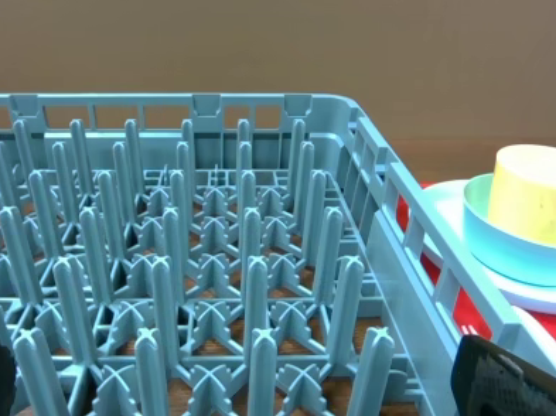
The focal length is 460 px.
1. Would turning the camera left swing it away from or toward the cup?
away from
2. If this image were split down the middle into two tiles, which tile would lack the part of the light-blue bowl @ (539,265), left or right?
left
